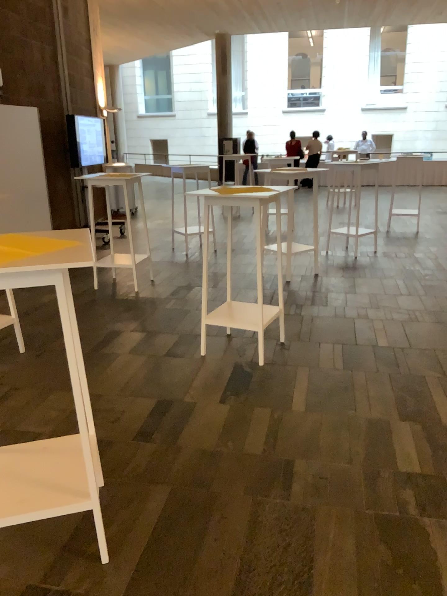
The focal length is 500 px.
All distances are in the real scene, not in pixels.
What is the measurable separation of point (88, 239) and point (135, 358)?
78.9 inches

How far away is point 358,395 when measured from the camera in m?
3.05

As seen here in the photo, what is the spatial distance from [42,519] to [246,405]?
51.7 inches

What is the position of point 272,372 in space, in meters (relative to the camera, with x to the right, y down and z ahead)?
(0.32, 0.51, 3.37)

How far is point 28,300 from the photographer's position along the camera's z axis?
405 centimetres

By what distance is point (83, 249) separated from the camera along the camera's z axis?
165 centimetres

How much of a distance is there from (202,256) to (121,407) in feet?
3.67

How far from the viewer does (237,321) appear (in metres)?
3.40

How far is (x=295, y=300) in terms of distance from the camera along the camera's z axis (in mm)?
4879

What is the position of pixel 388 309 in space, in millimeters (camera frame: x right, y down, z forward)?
(1498, 122, 4555)

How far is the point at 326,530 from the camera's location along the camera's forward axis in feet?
6.61

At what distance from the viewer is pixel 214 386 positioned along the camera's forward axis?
3.20 metres

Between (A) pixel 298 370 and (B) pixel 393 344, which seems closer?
(A) pixel 298 370

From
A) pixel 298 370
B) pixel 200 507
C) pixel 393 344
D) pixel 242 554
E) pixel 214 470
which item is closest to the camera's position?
pixel 242 554

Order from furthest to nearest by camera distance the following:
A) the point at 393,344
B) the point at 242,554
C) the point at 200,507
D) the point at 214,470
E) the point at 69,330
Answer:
the point at 393,344
the point at 214,470
the point at 200,507
the point at 242,554
the point at 69,330

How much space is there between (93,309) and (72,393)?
248 cm

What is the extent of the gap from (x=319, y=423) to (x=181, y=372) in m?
1.05

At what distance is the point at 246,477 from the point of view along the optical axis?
2.34 m

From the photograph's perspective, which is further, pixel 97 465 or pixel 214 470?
pixel 214 470

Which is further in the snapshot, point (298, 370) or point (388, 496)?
point (298, 370)

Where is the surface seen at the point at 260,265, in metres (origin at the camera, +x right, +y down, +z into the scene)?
(0.24, -0.20, 3.31)

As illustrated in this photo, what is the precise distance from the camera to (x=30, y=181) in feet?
12.0

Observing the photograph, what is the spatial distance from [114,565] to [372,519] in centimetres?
105
